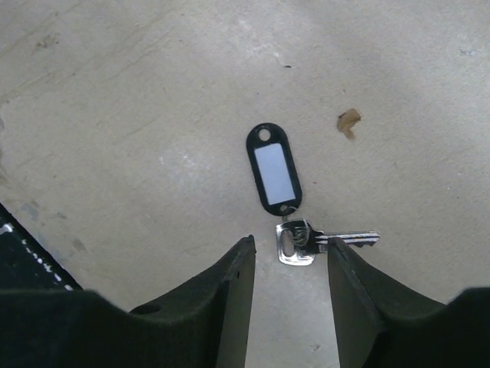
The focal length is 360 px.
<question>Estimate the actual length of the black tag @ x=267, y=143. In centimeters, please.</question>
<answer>4.8 cm</answer>
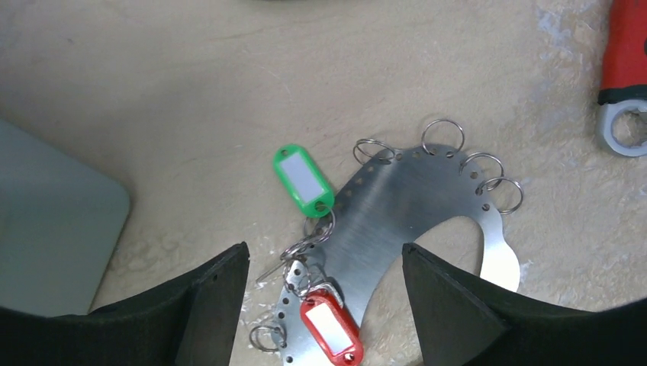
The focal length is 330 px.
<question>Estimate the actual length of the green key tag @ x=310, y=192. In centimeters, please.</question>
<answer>4.9 cm</answer>
